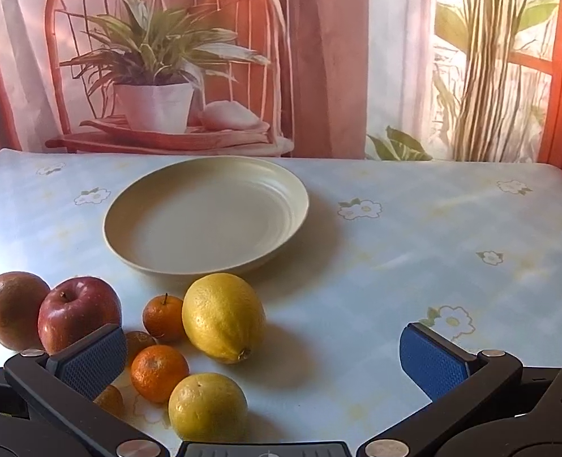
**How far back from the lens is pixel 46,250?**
Pixel 46,250 sits about 391 millimeters away.

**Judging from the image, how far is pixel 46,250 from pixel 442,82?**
approx 547 millimeters

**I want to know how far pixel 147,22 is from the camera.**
It's roughly 548 millimeters from the lens.

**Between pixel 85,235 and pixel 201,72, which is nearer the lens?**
Pixel 85,235, by the look of it.

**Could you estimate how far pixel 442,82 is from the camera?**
It's about 547 millimeters away.

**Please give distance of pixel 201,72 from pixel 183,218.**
I'd say 280 millimeters.

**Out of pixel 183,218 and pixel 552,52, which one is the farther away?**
That would be pixel 552,52.

